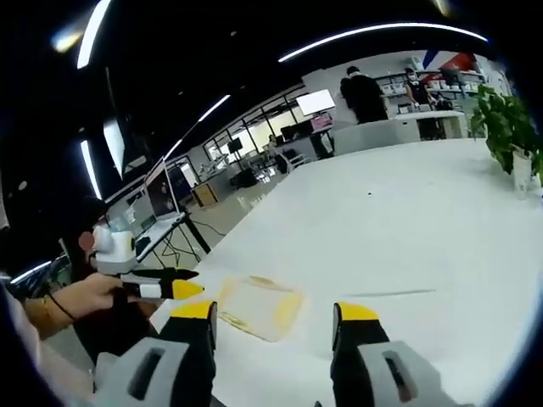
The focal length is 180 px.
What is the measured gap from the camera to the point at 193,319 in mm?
79

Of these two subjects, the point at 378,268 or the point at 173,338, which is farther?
the point at 378,268

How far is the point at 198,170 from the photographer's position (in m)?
5.084

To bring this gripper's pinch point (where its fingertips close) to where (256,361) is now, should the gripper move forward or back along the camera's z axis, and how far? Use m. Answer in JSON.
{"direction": "forward", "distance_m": 0.070}

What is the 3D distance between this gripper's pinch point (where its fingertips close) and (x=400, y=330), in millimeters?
180

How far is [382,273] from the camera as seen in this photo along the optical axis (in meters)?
0.243

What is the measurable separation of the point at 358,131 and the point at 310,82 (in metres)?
3.616

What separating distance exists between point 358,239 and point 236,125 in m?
5.295

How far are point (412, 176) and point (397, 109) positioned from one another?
3.856 meters

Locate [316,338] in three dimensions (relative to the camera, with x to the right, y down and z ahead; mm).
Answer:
(62, 172, 201)

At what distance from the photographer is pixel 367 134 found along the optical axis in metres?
0.864

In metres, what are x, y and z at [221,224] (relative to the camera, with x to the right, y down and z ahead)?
(-0.837, 0.132, 2.826)

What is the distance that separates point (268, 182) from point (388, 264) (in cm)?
370.1

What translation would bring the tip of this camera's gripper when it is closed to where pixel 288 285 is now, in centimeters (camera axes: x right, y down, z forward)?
(1.9, 7.6, 19.3)

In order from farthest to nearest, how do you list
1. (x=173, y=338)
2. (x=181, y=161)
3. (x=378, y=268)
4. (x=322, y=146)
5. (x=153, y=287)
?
1. (x=181, y=161)
2. (x=322, y=146)
3. (x=378, y=268)
4. (x=153, y=287)
5. (x=173, y=338)

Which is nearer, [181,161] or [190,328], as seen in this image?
[190,328]

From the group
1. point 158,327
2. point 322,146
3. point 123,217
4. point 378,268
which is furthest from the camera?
point 123,217

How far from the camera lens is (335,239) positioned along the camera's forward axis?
0.377 m

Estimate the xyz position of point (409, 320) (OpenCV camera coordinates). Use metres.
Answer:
(0.181, 0.137, 0.152)

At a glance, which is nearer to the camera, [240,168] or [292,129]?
[292,129]

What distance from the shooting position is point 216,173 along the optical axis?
462.1cm

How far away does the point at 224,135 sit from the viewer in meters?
4.818

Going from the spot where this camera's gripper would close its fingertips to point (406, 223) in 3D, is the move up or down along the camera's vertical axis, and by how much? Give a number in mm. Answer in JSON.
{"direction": "up", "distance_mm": 40}

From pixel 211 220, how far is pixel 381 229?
324.6cm

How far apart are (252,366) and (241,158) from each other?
4917 mm

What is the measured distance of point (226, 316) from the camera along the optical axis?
0.303 meters

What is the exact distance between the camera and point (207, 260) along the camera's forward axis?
1.802 feet
